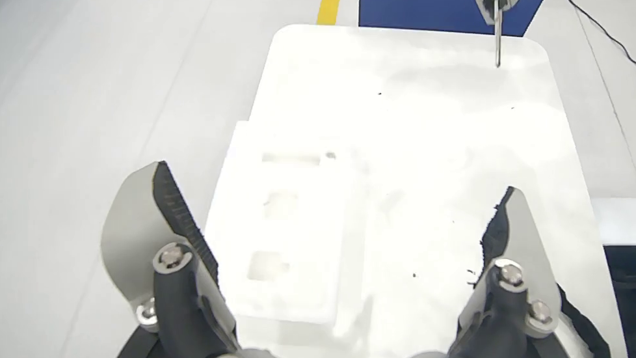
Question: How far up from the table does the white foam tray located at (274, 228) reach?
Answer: I'd say 38 millimeters.

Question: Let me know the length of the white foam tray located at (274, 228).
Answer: Probably 289 millimeters.

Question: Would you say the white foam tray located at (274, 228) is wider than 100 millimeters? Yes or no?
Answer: Yes

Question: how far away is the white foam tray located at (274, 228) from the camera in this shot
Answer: About 456 millimeters from the camera.

